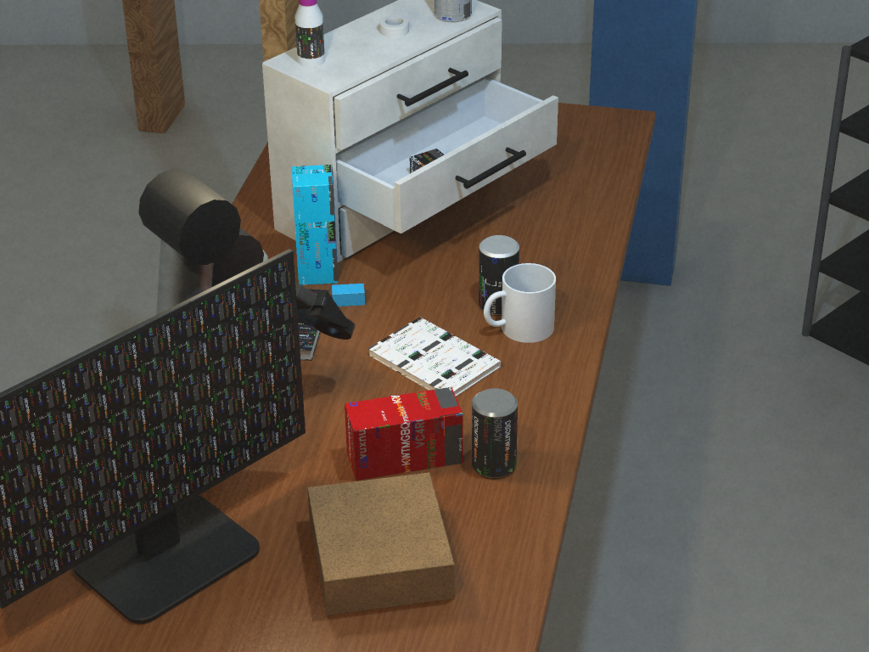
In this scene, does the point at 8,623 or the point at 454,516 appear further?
the point at 454,516

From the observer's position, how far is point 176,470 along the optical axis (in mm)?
2330

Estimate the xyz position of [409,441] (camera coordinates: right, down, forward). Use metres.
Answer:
(-0.036, 0.168, 2.513)

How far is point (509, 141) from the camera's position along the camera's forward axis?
2.989 meters

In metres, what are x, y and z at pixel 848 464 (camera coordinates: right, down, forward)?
(0.950, 0.319, 3.961)

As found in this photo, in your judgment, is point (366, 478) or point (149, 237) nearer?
point (366, 478)

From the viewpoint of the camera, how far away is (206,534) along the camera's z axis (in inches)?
95.54

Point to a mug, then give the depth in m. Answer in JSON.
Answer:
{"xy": [525, 303], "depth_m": 2.764}

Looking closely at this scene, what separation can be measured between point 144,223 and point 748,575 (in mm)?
1817

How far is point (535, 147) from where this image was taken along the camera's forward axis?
10.025ft

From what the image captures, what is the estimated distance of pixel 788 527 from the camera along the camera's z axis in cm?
379.0

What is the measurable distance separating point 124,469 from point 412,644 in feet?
1.450

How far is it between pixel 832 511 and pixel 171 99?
247.5cm

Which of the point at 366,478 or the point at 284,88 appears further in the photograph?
the point at 284,88

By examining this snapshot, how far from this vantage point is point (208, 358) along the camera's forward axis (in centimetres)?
228.2

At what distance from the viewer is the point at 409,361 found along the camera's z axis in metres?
2.749

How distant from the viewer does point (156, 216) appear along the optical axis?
2.319m

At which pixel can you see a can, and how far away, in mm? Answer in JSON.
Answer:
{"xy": [494, 433], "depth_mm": 2480}

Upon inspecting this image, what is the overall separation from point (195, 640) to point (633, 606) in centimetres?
152.1
